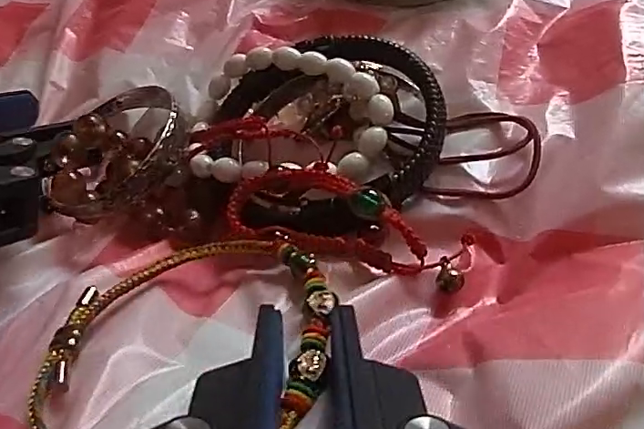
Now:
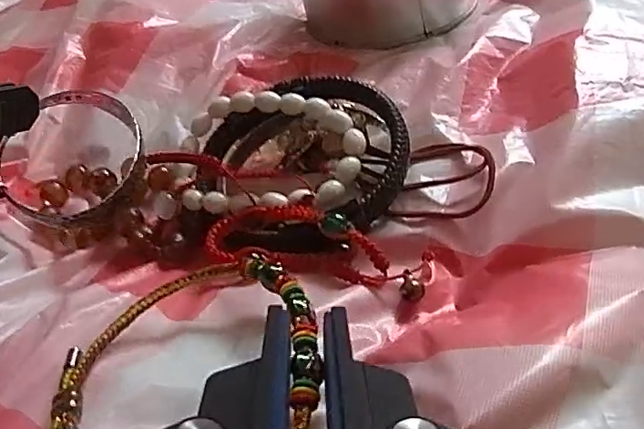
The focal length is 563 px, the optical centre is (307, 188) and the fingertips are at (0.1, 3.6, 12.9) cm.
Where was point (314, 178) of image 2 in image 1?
[340, 148]
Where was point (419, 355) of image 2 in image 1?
[463, 357]
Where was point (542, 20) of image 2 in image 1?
out of view
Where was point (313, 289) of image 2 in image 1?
[340, 279]
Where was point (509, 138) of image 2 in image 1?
[551, 110]
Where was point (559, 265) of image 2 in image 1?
[608, 255]
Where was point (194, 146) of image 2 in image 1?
[210, 111]
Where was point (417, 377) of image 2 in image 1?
[463, 384]
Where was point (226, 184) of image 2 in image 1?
[241, 149]
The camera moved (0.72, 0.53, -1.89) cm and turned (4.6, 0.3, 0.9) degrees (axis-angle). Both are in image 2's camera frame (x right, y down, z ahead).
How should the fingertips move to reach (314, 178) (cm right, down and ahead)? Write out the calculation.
Match in image 1: (340, 148)
Lens distortion: small
Corrected for the turn = (340, 148) rotated by (-4.6, -0.3, -0.9) degrees = (337, 193)
Disparity in x = 337 − 314 = 23 px
Pixels from centre = 337 − 307 = 30 px
Depth = (focal length × move right − pixels from centre × move ahead) / disparity = (563 × 0.72 − 30 × (-1.89)) / 23 = (405.36 − (-56.7)) / 23 = 462.06 / 23 = 20.1 cm
Right of the camera = (x − centre x) × depth / focal length = (314 − 307) × 20.1 / 563 = 0.2 cm
Down from the camera = (y − centre y) × depth / focal length = (178 − 188) × 20.1 / 563 = -0.4 cm
Offset = (right, down, depth) − fingertips = (0.2, -0.4, 20.1) − (0.1, 3.6, 12.9) = (0.1, -4.0, 7.2) cm
Between the fingers? no
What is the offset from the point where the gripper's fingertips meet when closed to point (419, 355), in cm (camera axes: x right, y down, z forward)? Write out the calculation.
Match in image 1: (463, 357)
Lens distortion: noticeable, but triangulation still works here
Corrected for the turn = (463, 357) rotated by (-4.6, -0.3, -0.9) degrees = (467, 405)
Disparity in y = 405 − 355 = 50 px
Pixels from centre = 405 − 188 = 217 px
Depth = (focal length × move down − pixels from centre × move ahead) / disparity = (563 × 0.53 − 217 × (-1.89)) / 50 = (298.39 − (-410.13)) / 50 = 708.52 / 50 = 14.2 cm
Right of the camera ≈ 2.9 cm
Down from the camera ≈ 4.4 cm
Offset = (right, down, depth) − fingertips = (2.9, 4.4, 14.2) − (0.1, 3.6, 12.9) = (2.8, 0.8, 1.3) cm
Between the fingers? maybe
